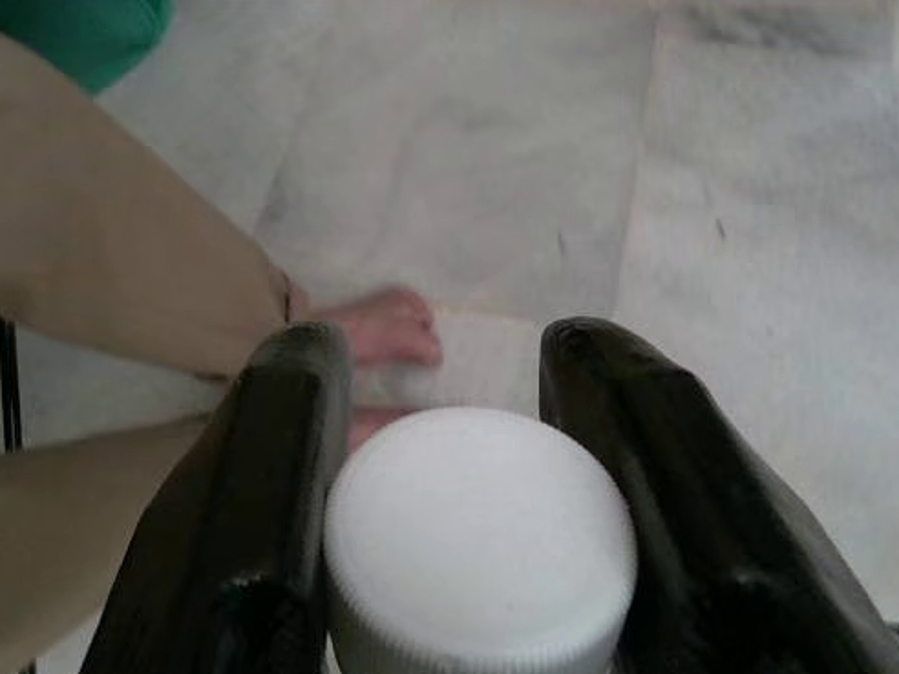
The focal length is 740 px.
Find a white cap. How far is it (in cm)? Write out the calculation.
Location: (479, 547)
Endpoints: (329, 568), (636, 568)
Span in pixels = 636 - 329 = 307 px
Actual span ≈ 2.6 cm
Depth = focal length * actual span / span in pixels = 740 * 2.6 / 307 = 6.3 cm
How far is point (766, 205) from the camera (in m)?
0.651
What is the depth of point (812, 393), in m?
0.616
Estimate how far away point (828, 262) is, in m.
0.630
